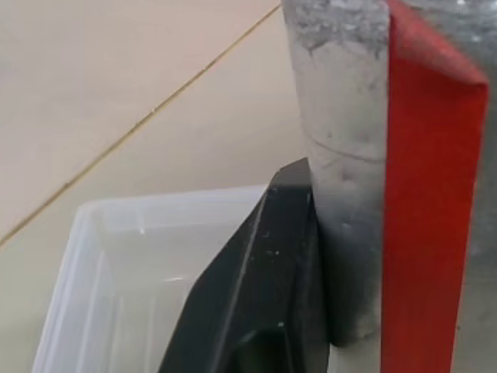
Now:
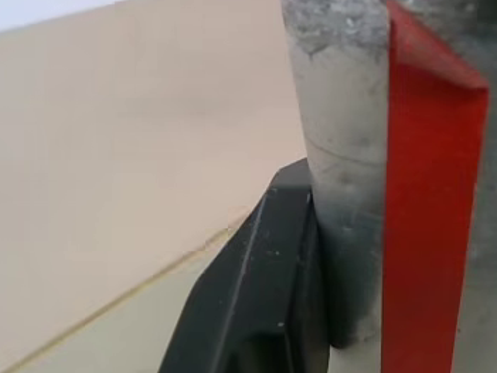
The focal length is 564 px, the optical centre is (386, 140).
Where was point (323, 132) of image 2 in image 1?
moved
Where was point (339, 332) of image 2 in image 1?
on the gripper
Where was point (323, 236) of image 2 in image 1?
on the gripper
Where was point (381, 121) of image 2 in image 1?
moved
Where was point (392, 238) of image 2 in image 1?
on the gripper
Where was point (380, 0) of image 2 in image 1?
moved
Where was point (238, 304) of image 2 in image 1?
on the gripper
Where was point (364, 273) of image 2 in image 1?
on the gripper
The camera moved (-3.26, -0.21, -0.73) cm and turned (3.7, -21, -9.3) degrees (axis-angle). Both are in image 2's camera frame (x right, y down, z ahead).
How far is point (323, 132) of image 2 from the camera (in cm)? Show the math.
Same point in image 1: it moved, so can't triangulate
Depth by eye ≈ 6.5 cm
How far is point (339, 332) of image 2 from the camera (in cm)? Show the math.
Same point in image 1: it moves with the camera, so can't triangulate
Depth by eye ≈ 8.1 cm
